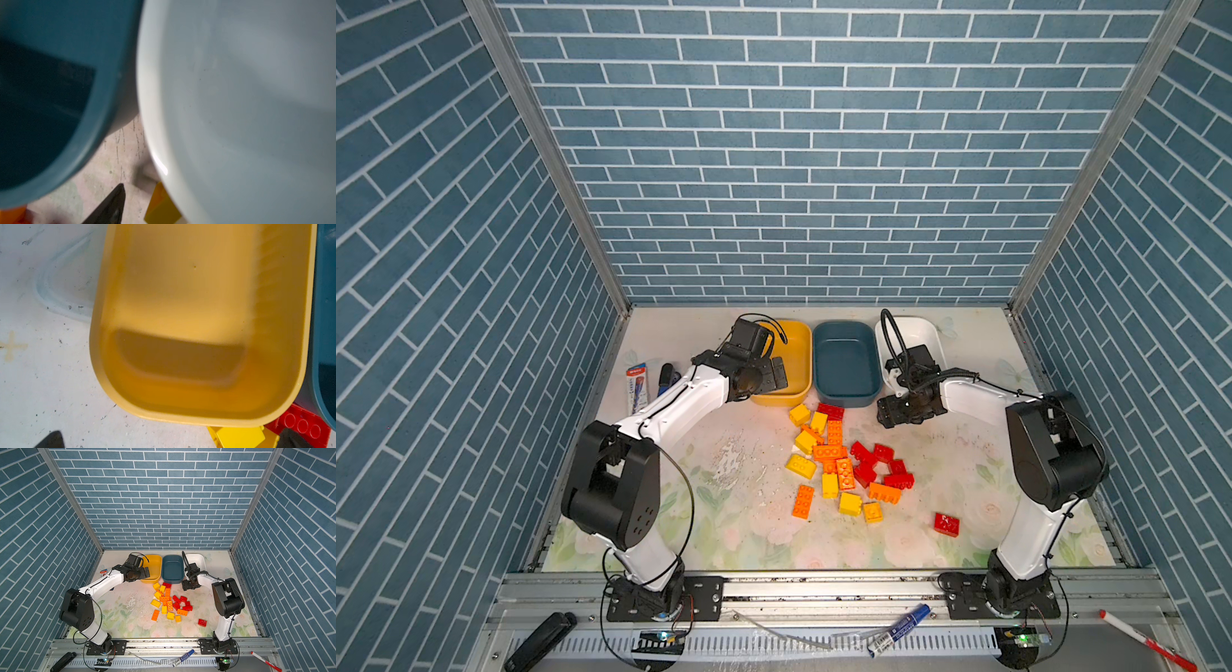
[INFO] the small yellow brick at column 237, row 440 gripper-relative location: 6.1 centimeters right, 9.4 centimeters down, 6.3 centimeters forward.
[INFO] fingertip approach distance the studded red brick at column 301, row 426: 8.5 centimeters.
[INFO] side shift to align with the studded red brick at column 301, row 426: 13.4 centimeters right.
